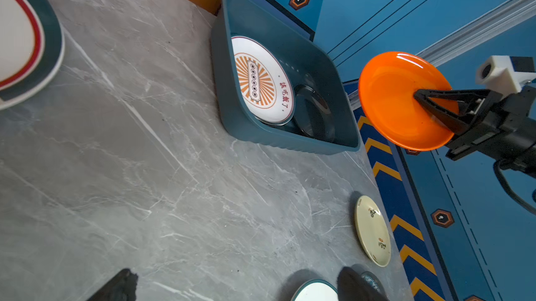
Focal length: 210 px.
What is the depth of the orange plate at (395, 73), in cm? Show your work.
Physical size ≈ 14.2 cm
Edges: (402, 52), (407, 148)
Size in pixels = √((407 - 402)² + (148 - 52)²) = 96 px
Distance = focal length · physical size / size in pixels = 210 · 14.2 / 96 = 31.1 cm
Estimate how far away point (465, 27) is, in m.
0.541
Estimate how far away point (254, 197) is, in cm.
33.1
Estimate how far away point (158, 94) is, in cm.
28.6
